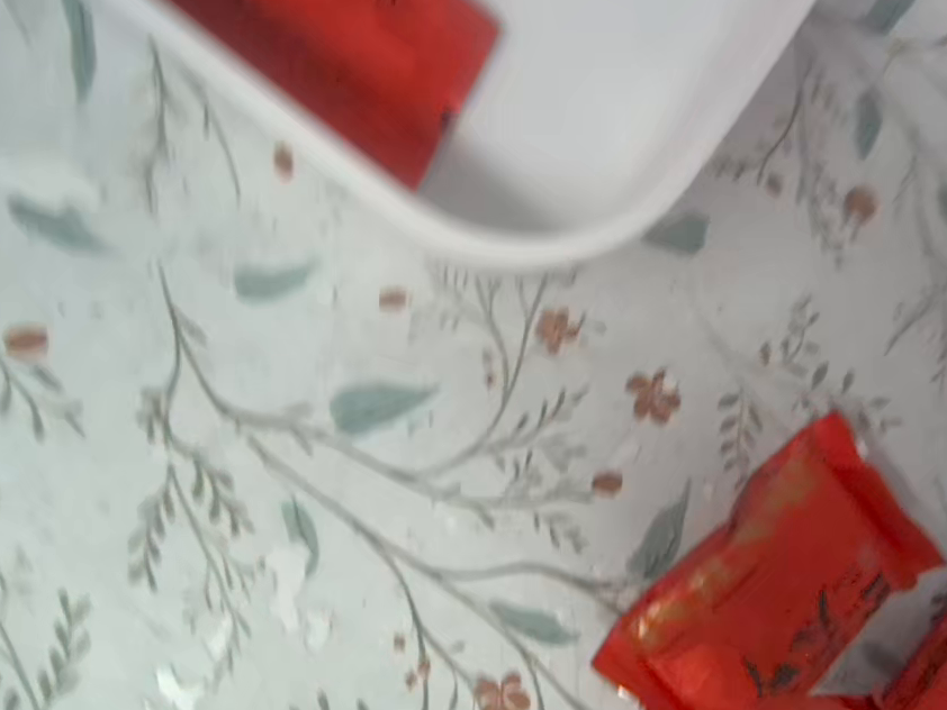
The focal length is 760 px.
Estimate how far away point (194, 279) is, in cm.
21.9
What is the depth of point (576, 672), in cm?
22.6
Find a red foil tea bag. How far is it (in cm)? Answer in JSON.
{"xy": [750, 618], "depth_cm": 20.9}
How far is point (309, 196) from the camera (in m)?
0.23
